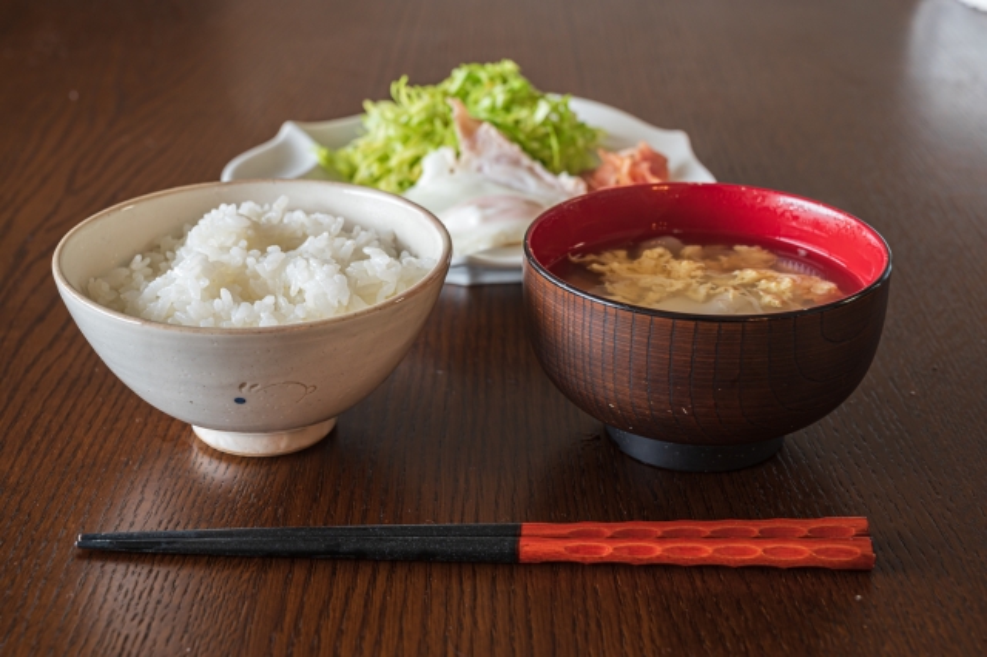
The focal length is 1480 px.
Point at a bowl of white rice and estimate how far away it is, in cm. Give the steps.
Position in the image: (253, 301)
Edges: (68, 307), (438, 292)
Size in pixels = sqrt((438 - 68)**2 + (307 - 292)**2) = 370 px
Physical size ~ 11.2 cm
Distance = focal length * physical size / size in pixels = 1480 * 11.2 / 370 = 44.8 cm
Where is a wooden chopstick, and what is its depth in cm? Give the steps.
Position in the image: (532, 543)
Edges: (76, 543), (872, 549)
Size in pixels = sqrt((872 - 76)**2 + (549 - 543)**2) = 796 px
Physical size ~ 22.4 cm
Distance = focal length * physical size / size in pixels = 1480 * 22.4 / 796 = 41.6 cm
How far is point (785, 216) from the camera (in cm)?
48.0
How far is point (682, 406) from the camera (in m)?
0.42
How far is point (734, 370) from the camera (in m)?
0.41
